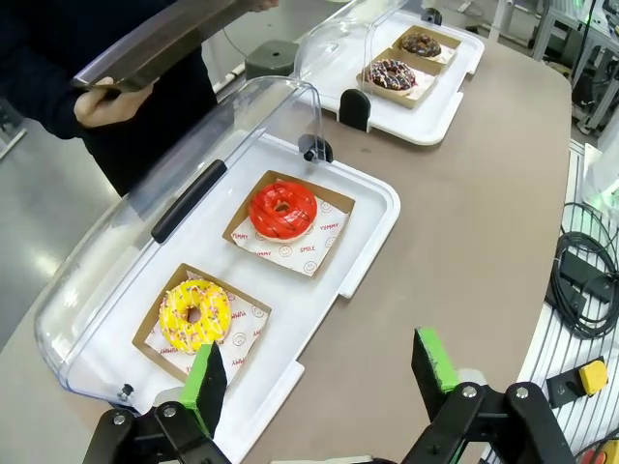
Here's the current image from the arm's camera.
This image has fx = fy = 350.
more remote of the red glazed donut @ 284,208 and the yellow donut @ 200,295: red glazed donut
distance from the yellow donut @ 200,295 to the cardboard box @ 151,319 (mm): 81
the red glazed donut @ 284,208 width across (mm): 92
